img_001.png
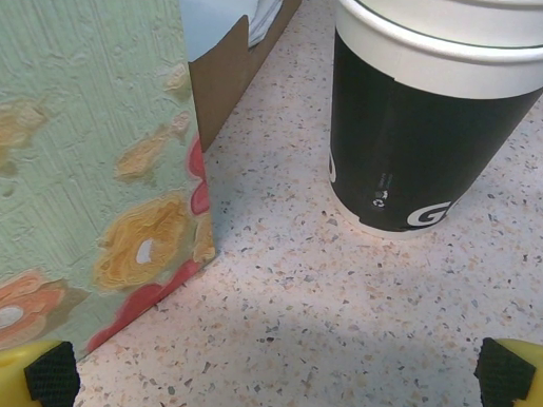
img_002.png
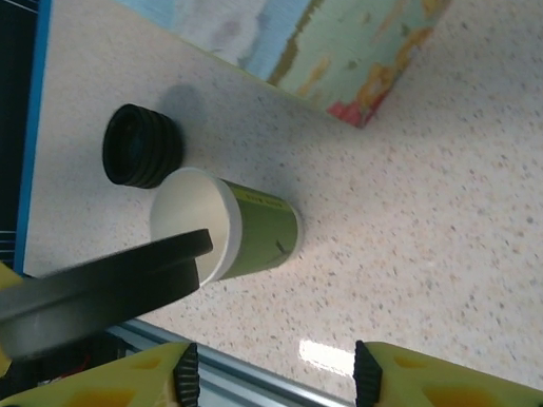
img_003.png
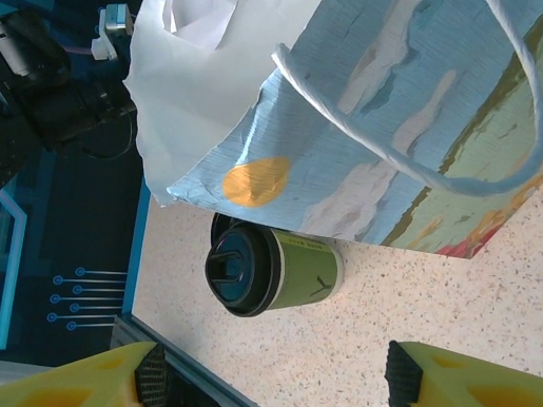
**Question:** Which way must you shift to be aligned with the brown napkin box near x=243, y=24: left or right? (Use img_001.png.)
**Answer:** Left for the brown napkin box near x=243, y=24.

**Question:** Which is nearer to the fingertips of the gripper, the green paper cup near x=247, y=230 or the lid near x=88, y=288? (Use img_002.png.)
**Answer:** The lid is closer.

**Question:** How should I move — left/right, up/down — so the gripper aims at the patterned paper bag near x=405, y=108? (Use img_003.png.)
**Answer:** Translate 58 millimeters right and 31 millimeters up.

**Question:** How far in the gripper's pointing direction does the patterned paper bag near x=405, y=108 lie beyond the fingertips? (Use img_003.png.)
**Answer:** 115 millimeters along the approach axis.

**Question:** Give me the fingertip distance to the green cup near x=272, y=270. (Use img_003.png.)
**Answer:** About 257 millimeters.

